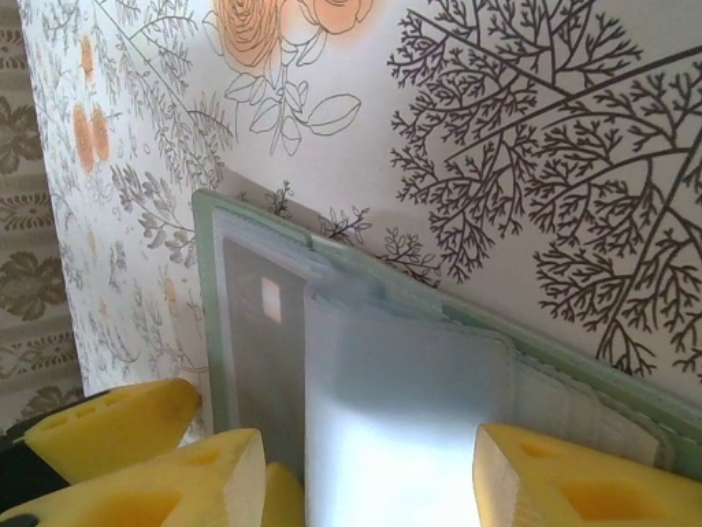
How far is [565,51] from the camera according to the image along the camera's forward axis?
7.5 centimetres

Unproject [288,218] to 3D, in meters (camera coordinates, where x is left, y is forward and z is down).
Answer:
(0.017, 0.145, -0.012)

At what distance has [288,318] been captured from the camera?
147mm

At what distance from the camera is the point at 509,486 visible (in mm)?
75

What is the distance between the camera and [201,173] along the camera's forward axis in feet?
0.609

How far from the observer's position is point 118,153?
261 millimetres

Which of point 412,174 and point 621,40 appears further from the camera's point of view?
point 412,174

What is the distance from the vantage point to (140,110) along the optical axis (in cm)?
22.3

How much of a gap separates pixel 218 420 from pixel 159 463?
13.4 cm

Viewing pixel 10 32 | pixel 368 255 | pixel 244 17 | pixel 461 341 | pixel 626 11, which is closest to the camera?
pixel 626 11

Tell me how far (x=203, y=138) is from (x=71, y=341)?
457mm

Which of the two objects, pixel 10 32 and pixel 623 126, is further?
pixel 10 32

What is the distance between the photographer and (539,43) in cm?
7.8

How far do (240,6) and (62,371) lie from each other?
520 mm

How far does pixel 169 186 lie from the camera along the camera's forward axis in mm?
215

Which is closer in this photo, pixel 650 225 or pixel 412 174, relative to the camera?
pixel 650 225

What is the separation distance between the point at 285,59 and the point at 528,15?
0.070 meters

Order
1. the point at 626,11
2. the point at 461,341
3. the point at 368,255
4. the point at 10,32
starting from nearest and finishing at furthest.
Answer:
the point at 626,11 < the point at 461,341 < the point at 368,255 < the point at 10,32

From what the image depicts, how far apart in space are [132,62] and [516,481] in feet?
0.718

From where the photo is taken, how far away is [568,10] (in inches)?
2.88

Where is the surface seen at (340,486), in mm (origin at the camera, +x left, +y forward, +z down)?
(2, 125, 51)

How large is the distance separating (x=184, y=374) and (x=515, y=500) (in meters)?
0.200

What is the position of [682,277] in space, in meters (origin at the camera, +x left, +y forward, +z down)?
(-0.044, 0.069, 0.002)
